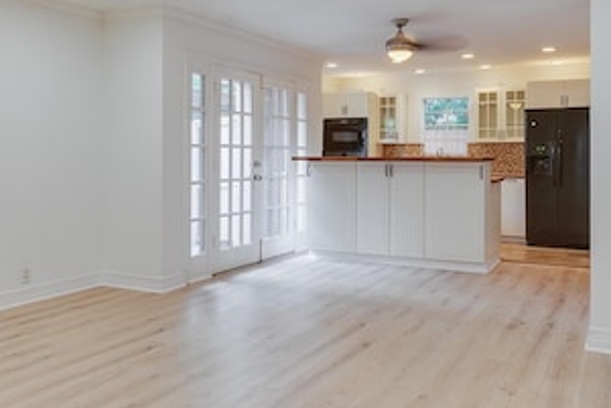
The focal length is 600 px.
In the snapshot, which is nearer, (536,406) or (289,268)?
(536,406)

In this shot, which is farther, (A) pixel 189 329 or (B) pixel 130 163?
(B) pixel 130 163

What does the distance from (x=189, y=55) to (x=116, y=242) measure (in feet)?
5.92

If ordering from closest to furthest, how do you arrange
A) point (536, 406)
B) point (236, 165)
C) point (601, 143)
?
point (536, 406)
point (601, 143)
point (236, 165)

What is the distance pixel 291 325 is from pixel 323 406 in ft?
4.46

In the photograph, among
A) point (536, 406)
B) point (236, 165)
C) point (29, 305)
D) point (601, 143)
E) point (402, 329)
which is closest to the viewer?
point (536, 406)

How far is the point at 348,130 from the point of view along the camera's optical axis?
801cm

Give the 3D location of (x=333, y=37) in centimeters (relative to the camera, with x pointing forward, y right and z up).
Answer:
(634, 31, 181)

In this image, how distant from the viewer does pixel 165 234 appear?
208 inches

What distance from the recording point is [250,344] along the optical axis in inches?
152

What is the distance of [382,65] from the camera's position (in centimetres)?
836

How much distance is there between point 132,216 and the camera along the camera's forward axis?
5409mm

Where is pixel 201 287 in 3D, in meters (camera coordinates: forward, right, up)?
(5.48, -0.91, -0.72)

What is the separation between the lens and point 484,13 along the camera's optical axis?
5128 millimetres

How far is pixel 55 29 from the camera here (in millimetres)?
5038

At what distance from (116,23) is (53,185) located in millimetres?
1533

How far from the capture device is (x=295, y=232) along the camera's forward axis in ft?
23.5

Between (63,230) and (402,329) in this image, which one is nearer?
(402,329)

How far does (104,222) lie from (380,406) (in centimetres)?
355

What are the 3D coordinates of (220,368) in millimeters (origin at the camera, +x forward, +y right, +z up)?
(3448, -463, -899)

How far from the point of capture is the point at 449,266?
6.06 metres

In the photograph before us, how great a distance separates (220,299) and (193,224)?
95cm

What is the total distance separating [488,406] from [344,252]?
151 inches
